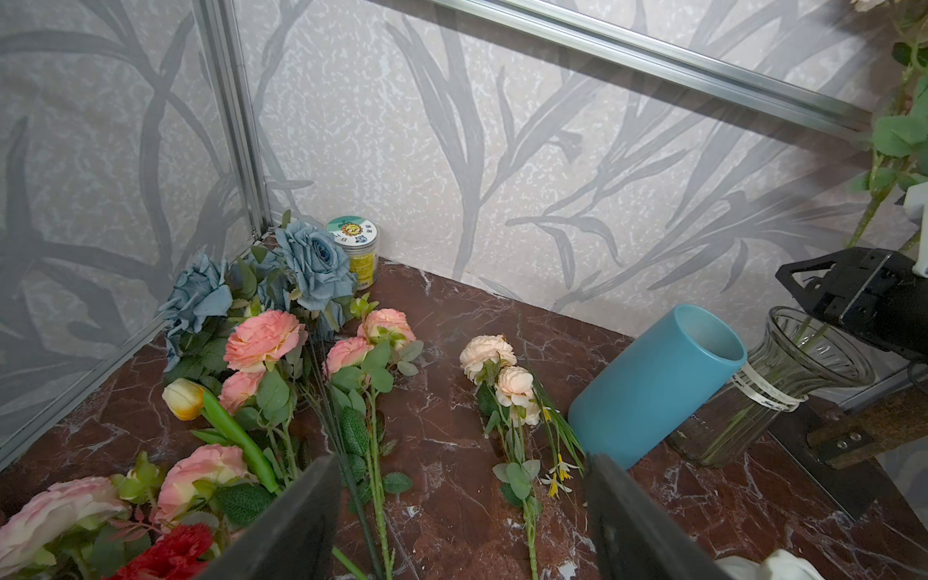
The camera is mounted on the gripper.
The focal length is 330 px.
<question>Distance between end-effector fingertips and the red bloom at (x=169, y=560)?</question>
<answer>25.8 cm</answer>
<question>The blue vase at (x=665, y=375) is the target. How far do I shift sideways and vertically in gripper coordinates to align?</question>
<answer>20.3 cm right, 13.0 cm down</answer>
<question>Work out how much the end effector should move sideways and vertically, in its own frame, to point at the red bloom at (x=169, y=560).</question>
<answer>19.5 cm left, 16.1 cm down</answer>
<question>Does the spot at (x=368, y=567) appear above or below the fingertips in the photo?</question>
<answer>below</answer>
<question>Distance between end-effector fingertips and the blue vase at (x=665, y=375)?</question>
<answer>30.6 cm</answer>
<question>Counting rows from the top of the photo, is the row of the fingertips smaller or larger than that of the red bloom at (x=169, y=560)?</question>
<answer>smaller</answer>
